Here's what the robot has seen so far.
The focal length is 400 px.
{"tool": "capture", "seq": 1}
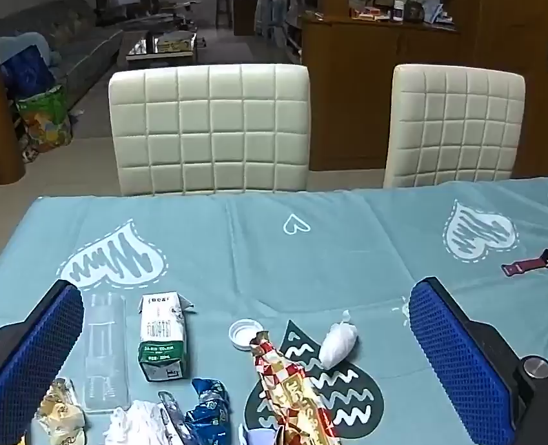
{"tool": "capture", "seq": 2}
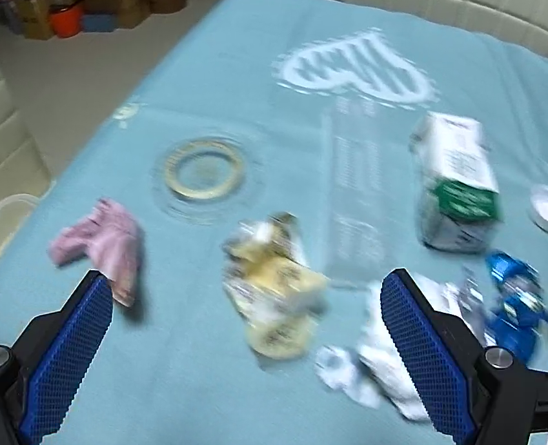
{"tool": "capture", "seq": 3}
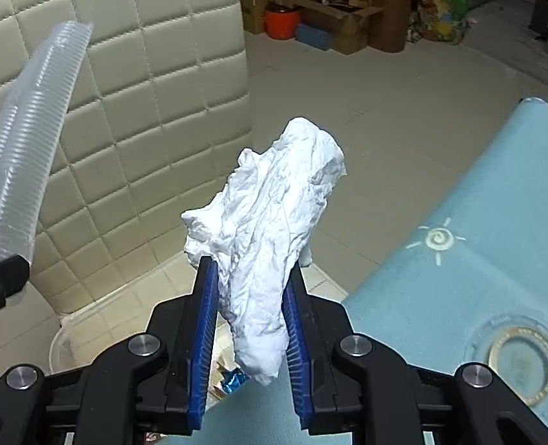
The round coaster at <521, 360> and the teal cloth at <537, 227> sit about 127 millimeters from each other.
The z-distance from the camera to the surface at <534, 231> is 289 millimeters.
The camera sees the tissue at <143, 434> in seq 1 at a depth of 325 millimeters.
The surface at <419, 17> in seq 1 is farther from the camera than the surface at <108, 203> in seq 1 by 1212 millimeters.
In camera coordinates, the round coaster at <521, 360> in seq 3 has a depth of 220 millimeters.
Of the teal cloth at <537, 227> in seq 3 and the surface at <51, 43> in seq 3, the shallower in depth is the surface at <51, 43> in seq 3.
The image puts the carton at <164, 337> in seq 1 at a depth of 408 millimeters.
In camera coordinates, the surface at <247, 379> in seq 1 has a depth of 414 millimeters.
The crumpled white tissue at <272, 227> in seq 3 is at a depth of 118 millimeters.
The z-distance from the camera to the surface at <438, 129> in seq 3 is 1585 millimeters.
